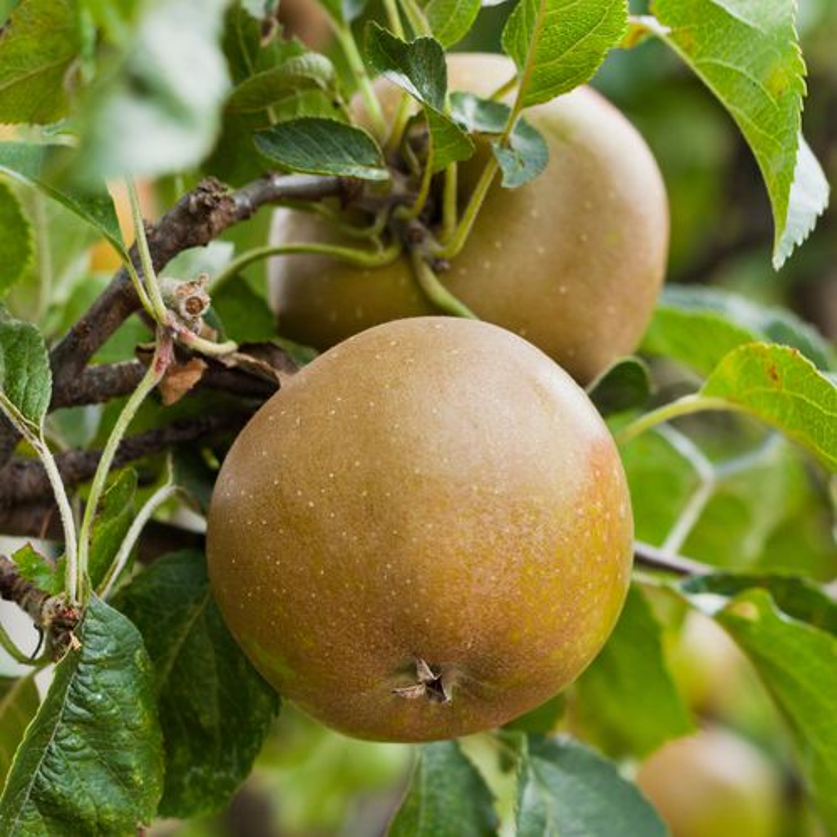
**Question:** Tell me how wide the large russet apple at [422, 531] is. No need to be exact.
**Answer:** 7 cm

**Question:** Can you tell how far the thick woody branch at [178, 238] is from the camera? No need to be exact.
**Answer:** 37 cm

